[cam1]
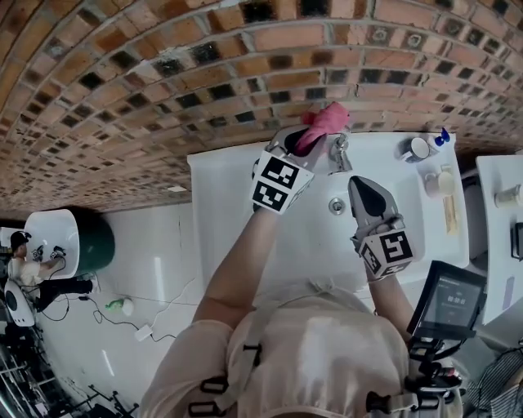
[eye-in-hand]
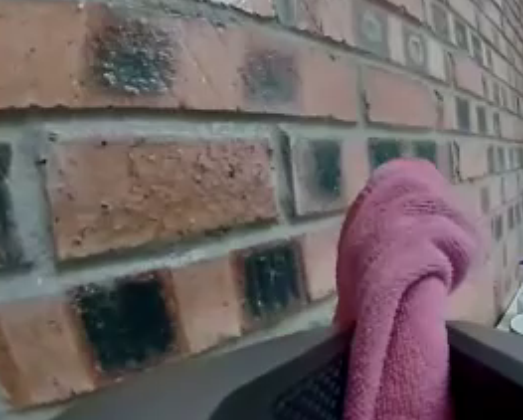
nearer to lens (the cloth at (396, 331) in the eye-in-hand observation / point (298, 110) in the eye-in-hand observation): the cloth at (396, 331) in the eye-in-hand observation
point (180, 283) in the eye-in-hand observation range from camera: 15.4 cm
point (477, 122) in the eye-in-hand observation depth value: 33.2 cm
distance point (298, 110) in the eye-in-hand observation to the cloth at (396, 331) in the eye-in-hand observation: 14.3 cm
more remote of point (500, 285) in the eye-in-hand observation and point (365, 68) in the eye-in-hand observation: point (500, 285) in the eye-in-hand observation
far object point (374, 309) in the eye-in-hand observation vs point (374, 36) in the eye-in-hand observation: point (374, 36) in the eye-in-hand observation
